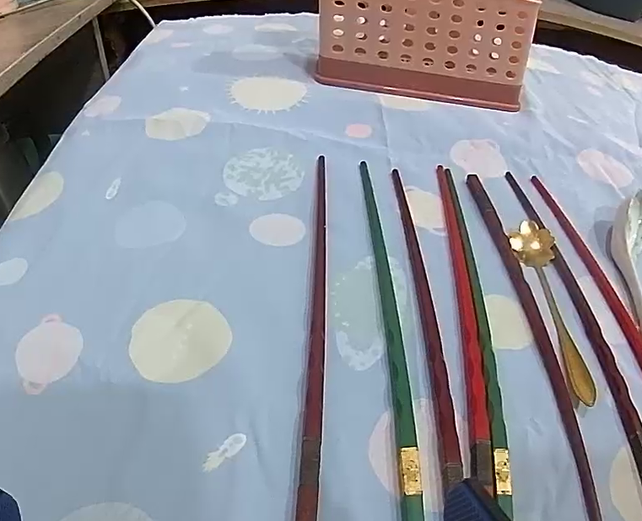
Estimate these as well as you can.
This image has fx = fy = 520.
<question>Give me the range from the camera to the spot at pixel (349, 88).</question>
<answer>0.433 m.</answer>
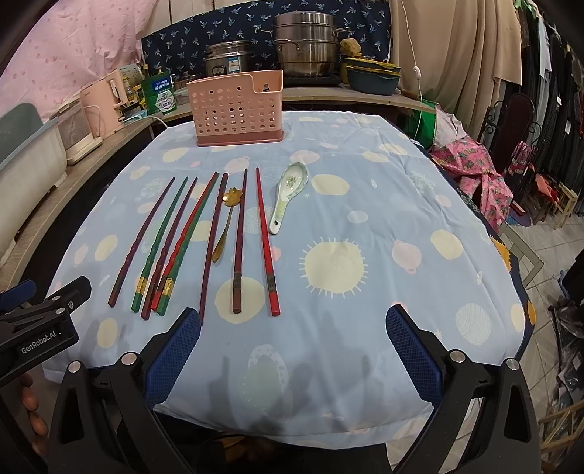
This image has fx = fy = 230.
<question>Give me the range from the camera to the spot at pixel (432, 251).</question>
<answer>0.225 m.</answer>
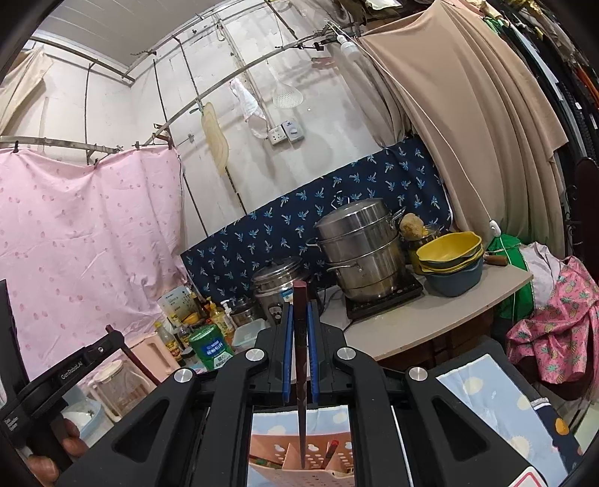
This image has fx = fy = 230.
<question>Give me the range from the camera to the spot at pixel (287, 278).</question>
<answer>0.898 m.</answer>
